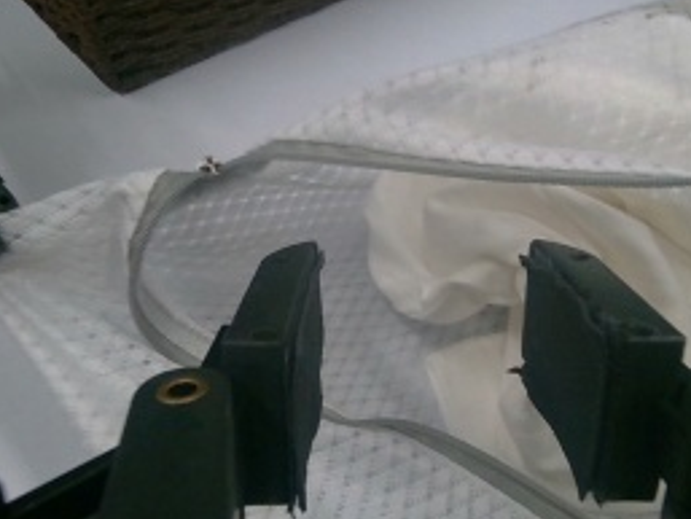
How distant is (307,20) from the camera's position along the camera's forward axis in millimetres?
369

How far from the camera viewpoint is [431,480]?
18.6cm

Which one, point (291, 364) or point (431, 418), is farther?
point (431, 418)

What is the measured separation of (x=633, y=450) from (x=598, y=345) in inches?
0.55

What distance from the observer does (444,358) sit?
0.671 feet

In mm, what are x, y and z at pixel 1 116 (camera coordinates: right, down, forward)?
(-182, -76, 316)

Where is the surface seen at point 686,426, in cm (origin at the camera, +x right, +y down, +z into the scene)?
(3.8, 1.9, 6.4)

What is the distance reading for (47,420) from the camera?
0.688 feet

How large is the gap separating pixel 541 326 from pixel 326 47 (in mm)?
297

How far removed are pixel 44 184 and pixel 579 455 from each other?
27.7 cm

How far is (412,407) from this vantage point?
0.653 feet

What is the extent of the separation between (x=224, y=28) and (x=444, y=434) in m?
0.26

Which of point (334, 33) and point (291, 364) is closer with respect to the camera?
point (291, 364)

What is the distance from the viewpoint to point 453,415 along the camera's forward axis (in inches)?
7.63

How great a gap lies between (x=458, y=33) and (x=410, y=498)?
0.28 metres

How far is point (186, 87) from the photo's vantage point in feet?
1.08

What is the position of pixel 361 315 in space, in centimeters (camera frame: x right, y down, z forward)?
(0.6, 2.1, 21.5)

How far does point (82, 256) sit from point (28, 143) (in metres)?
0.16

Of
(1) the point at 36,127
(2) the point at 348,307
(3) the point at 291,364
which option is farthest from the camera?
(1) the point at 36,127

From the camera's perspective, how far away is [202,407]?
65 mm

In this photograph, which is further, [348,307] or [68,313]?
[348,307]

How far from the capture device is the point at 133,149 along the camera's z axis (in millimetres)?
298

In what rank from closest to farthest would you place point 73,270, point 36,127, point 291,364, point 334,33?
point 291,364
point 73,270
point 36,127
point 334,33
